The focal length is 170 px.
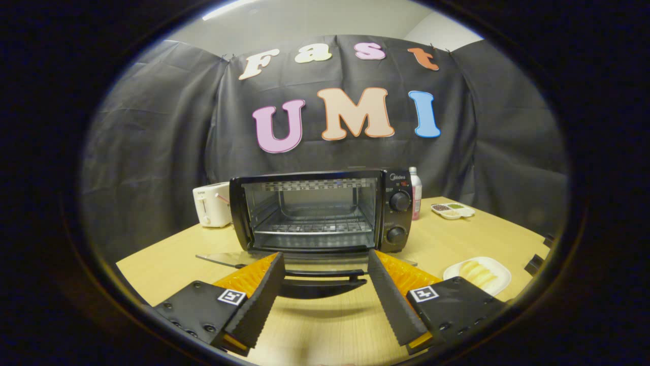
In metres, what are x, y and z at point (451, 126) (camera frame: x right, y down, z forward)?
(0.683, -0.407, 0.682)

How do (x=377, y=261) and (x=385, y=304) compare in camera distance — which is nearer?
(x=385, y=304)

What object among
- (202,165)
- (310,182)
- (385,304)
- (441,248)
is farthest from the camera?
(202,165)

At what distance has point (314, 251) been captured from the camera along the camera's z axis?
316mm

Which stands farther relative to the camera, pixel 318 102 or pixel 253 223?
pixel 318 102

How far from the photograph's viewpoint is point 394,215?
28.8 centimetres

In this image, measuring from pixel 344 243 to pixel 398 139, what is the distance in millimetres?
646

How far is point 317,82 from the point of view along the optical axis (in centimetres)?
69.4

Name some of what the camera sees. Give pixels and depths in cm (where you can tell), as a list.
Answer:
- light wooden table [335, 325]
- white plate [480, 275]
- pink bottle [415, 192]
- black curved handle [321, 290]
- white pop-up toaster [212, 204]: 47.8 cm

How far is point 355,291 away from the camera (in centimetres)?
23.1

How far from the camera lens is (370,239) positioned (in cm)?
33.6

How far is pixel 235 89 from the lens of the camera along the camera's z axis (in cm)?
73.8

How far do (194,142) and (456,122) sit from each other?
1.529 metres

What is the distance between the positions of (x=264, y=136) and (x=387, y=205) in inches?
29.74

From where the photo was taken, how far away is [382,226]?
0.969ft

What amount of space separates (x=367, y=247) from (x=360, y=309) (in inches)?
6.06

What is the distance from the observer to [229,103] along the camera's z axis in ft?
2.480

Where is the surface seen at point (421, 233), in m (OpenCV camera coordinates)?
(0.272, 0.148, 0.425)
